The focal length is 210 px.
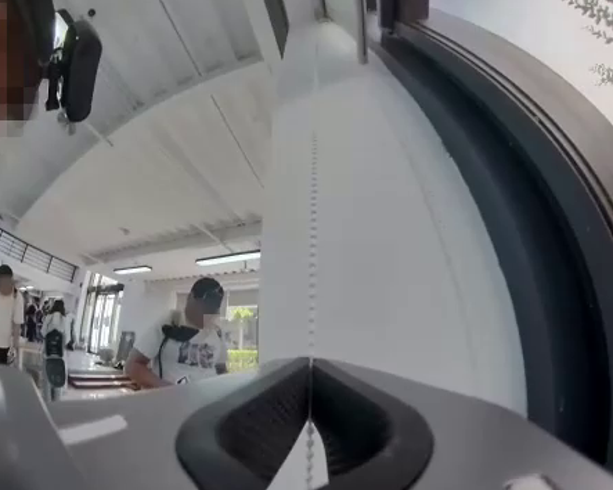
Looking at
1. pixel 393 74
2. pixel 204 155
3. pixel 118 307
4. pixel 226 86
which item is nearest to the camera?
pixel 393 74

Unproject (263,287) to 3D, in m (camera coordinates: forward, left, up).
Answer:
(0.196, 0.041, -0.040)

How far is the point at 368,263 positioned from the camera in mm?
190

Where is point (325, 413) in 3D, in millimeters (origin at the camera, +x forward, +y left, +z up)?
(80, -9, -79)

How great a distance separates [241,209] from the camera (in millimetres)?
2687

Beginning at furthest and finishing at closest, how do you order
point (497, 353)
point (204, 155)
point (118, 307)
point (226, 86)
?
point (118, 307), point (204, 155), point (226, 86), point (497, 353)

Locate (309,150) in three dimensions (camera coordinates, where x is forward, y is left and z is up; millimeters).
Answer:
(266, -3, 126)

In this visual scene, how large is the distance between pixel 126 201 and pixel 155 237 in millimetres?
1033

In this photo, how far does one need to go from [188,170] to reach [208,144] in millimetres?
443

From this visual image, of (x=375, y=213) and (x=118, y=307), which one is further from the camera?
(x=118, y=307)

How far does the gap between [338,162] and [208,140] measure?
1908mm

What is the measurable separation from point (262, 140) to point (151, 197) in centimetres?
164.8

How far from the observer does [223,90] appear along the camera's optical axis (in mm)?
1302

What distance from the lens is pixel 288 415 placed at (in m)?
0.08

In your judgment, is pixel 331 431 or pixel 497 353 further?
pixel 497 353

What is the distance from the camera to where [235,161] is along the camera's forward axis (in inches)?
76.75

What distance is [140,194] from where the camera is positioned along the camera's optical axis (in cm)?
218.4

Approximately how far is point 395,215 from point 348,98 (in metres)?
0.24

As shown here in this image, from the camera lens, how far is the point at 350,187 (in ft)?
0.75

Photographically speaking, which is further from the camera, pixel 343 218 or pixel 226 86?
pixel 226 86

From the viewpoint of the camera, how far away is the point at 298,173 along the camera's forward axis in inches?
9.84

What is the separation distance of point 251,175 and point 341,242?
7.114ft

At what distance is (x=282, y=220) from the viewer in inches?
8.81
